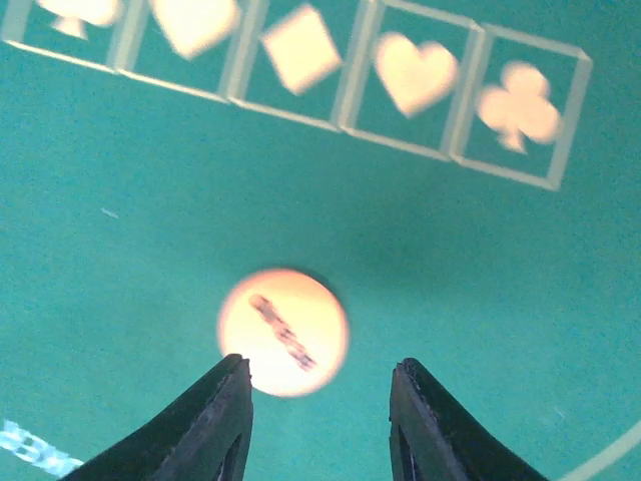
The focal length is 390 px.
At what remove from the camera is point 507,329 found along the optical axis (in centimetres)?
15.9

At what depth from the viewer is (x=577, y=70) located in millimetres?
156

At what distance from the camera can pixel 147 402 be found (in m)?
0.157

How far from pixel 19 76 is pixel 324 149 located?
0.123m

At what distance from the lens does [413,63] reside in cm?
15.5

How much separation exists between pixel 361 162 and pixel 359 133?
0.038ft

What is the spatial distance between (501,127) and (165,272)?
0.146 m

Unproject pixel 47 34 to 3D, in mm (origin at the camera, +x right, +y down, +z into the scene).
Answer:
(-107, -80, 152)

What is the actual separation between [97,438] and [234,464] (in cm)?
11.2

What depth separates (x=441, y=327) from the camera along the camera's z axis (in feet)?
0.520

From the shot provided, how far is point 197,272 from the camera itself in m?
0.156

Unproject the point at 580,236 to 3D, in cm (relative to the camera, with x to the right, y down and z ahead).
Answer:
(10.6, -0.1, 15.8)

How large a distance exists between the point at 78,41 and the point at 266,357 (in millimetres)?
145

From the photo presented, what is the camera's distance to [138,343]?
15.6 cm

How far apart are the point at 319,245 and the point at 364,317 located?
34 mm

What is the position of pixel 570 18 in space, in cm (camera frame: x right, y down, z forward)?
(10.0, -8.9, 15.5)

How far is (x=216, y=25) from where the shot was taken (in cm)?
15.3

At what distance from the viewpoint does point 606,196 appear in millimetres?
158
